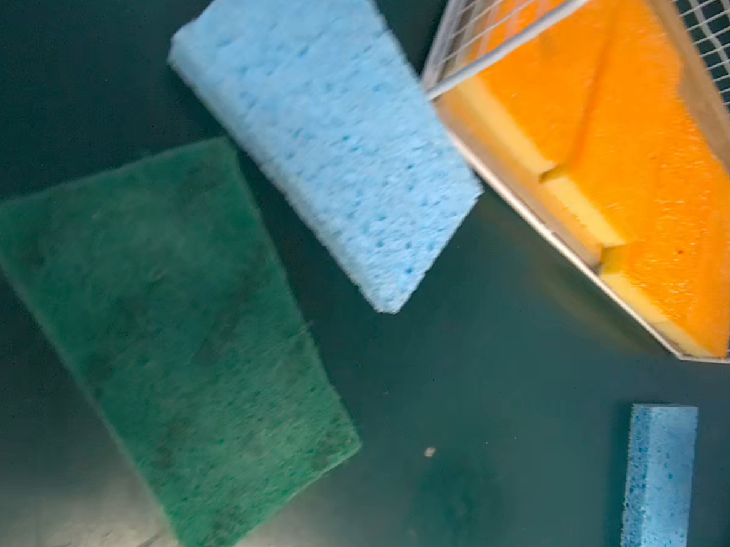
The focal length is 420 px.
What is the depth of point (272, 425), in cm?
16.3
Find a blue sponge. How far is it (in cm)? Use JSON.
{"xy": [291, 57], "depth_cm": 14.6}
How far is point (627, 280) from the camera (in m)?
0.236
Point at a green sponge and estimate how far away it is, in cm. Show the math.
Location: (139, 260)
Endpoints: (95, 175), (301, 489)
Size in the image = √((301 − 95)² + (489 − 175)²) = 376 px
Physical size ≈ 12.8 cm
Depth = focal length × physical size ÷ size in the image = 420 × 12.8 ÷ 376 = 14.3 cm
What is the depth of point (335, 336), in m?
0.177
